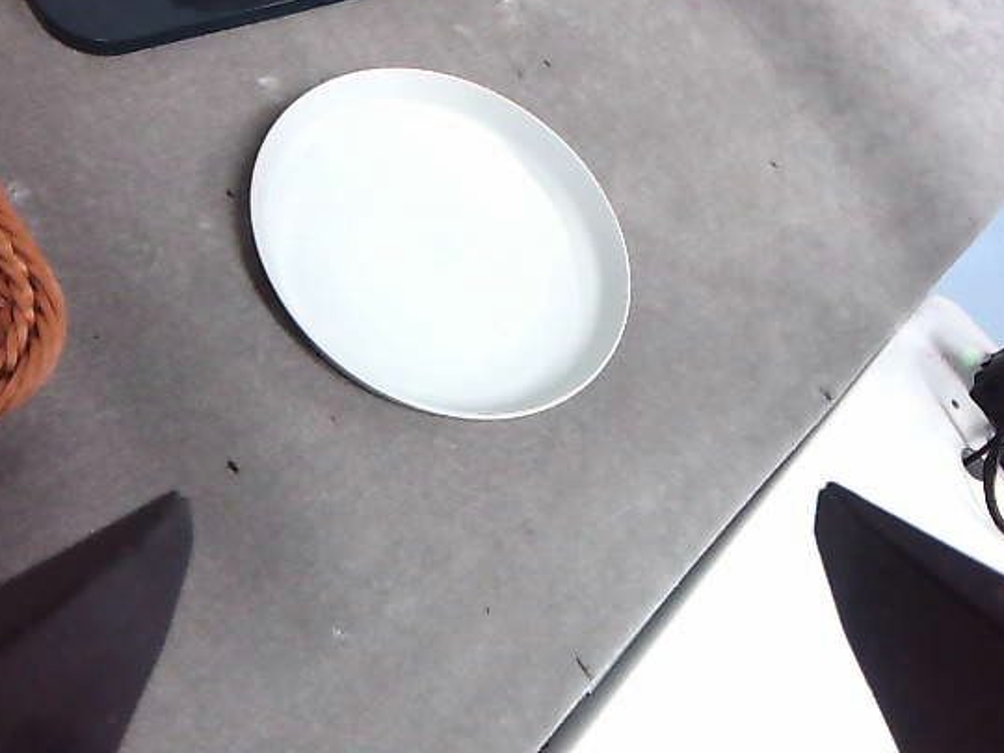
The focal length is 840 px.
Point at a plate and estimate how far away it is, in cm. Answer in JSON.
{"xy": [441, 242], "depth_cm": 40.4}
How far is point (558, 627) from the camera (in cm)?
34.6
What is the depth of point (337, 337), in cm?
35.6
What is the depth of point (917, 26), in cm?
73.7
